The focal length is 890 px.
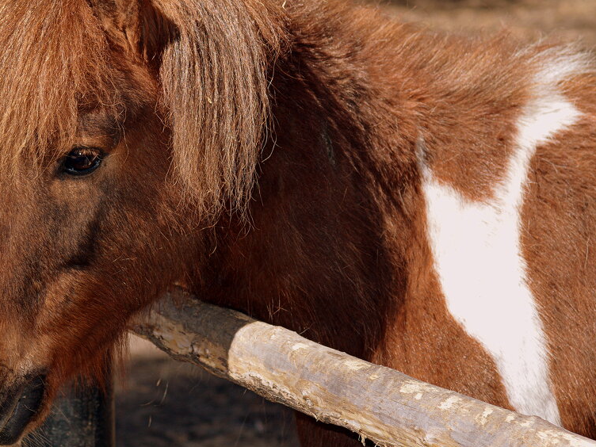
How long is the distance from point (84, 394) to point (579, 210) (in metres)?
1.55

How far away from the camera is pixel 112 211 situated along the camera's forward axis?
2020 millimetres

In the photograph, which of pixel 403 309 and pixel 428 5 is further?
pixel 428 5

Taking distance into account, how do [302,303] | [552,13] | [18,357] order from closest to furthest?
1. [18,357]
2. [302,303]
3. [552,13]

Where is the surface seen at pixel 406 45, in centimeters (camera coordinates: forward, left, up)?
(250, -30, 50)

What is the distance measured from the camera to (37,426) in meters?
2.12

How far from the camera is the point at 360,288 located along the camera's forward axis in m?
2.32

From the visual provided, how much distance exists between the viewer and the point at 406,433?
182 centimetres

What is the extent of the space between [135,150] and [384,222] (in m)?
0.71

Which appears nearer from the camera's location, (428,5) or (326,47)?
(326,47)

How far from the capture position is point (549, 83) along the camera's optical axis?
2.49 metres

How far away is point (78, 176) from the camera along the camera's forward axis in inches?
78.1

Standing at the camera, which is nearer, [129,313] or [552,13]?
[129,313]

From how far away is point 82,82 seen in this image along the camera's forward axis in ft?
6.35

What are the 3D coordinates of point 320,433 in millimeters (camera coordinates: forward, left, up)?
(2452, -60, -574)

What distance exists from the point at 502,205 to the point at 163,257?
882 millimetres

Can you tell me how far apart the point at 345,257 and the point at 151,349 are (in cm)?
335

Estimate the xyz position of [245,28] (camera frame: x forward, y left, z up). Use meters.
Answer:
(2.08, 0.12, 0.46)

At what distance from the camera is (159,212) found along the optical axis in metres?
2.08

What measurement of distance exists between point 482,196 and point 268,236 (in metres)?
0.57

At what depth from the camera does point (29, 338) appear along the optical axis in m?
1.97

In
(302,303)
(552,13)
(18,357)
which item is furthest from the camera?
(552,13)

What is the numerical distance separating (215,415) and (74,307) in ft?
9.39
